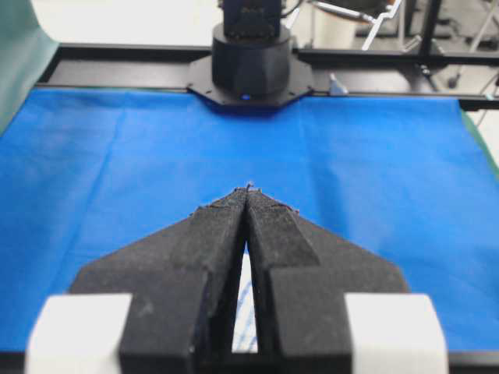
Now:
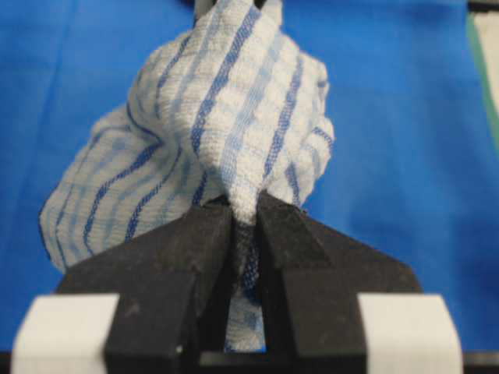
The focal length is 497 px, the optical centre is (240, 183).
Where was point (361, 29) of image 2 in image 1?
[369, 123]
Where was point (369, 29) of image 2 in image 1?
[375, 122]
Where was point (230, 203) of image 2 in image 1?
moved
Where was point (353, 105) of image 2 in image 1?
[369, 172]
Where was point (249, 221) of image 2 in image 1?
moved
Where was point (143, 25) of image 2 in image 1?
[181, 126]
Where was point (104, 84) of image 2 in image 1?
[149, 164]
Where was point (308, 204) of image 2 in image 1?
hidden
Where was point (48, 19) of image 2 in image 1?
[102, 125]
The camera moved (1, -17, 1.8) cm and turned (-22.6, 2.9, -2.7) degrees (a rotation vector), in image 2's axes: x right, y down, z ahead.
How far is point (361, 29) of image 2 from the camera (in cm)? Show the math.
Match in image 1: (369, 123)
Lens distortion: small
Without the rotation = (369, 123) rotated by (22.6, -2.9, 2.7) degrees = (366, -89)
Disparity in y = -89 - 29 = -118 px
Pixels from centre = -89 - 183 = -272 px
Depth = (focal length × move down - pixels from centre × move ahead) / disparity = (497 × (-17) - (-272) × 1.8) / (-118) = (-8449 - (-489.6)) / (-118) = -7959.4 / (-118) = 67.5 cm
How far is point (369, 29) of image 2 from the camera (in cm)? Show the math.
Match in image 1: (375, 122)
Lens distortion: small
Without the rotation = (375, 122) rotated by (22.6, -2.9, 2.7) degrees = (373, -90)
Disparity in y = -90 - 29 = -119 px
Pixels from centre = -90 - 183 = -273 px
Depth = (focal length × move down - pixels from centre × move ahead) / disparity = (497 × (-17) - (-273) × 1.8) / (-119) = (-8449 - (-491.4)) / (-119) = -7957.6 / (-119) = 66.9 cm
